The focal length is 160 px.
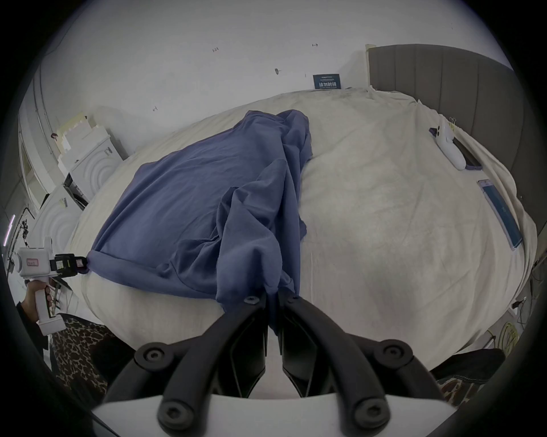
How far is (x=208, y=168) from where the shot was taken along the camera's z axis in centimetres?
28.6

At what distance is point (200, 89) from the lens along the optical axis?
0.805 meters

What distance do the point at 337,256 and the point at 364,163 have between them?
0.505 feet

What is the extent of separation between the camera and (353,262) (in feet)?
0.442

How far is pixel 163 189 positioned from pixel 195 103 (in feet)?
3.356

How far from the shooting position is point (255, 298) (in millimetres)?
89

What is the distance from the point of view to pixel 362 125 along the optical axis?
0.919ft

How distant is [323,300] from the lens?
0.126 metres

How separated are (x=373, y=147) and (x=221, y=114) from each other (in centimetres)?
85.2

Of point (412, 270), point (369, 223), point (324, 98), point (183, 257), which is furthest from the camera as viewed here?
point (324, 98)

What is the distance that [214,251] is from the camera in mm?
161

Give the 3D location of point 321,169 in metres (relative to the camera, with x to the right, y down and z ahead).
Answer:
(0.068, -0.071, 0.219)

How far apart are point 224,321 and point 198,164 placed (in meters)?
0.326

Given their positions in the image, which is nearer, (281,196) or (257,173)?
(281,196)

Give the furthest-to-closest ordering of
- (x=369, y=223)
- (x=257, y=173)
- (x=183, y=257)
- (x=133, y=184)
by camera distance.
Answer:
(x=133, y=184) > (x=257, y=173) > (x=183, y=257) > (x=369, y=223)

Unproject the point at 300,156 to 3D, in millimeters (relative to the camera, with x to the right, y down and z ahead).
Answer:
(41, -96, 236)

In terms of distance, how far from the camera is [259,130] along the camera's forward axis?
29.1cm

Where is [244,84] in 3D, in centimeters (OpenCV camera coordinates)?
(-19.2, -87.7, 80.1)

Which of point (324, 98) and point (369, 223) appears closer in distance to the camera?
point (369, 223)

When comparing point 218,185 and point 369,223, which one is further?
point 218,185

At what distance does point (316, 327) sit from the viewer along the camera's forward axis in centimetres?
5.9

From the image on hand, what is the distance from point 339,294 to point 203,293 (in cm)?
13.5

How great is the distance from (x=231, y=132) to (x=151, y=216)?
28.3 centimetres
